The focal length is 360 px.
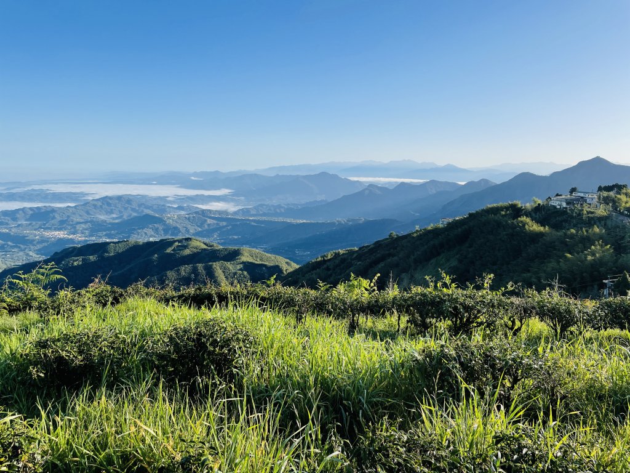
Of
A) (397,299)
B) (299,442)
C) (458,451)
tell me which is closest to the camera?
(458,451)

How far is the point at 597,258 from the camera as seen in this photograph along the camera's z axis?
106 feet

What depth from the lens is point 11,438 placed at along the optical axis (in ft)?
7.73

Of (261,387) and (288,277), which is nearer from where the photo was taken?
(261,387)

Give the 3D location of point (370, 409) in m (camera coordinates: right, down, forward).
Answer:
(0.53, 1.66, 3.48)

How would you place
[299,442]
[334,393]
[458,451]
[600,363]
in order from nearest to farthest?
[458,451], [299,442], [334,393], [600,363]

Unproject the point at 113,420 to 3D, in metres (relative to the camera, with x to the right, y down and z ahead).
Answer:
(-1.64, 1.50, 2.95)

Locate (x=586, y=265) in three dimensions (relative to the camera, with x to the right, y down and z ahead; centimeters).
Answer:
(2411, 260, 3228)

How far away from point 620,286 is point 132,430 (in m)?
32.3

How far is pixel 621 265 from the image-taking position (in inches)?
1210

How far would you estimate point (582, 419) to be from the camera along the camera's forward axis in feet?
11.8

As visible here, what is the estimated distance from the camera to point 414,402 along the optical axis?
373 cm

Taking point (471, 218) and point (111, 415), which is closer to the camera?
point (111, 415)

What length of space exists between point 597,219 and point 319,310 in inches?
1981

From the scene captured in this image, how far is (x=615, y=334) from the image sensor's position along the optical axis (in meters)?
7.55

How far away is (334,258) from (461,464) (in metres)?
68.0

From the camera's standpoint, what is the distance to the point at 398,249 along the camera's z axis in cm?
6175

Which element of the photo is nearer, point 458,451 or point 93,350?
point 458,451

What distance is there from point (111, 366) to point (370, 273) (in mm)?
51674

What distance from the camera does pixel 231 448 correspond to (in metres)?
2.48

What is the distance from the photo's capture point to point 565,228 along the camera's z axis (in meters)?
44.9

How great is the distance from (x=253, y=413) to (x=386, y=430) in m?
1.42

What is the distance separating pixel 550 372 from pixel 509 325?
12.2 ft
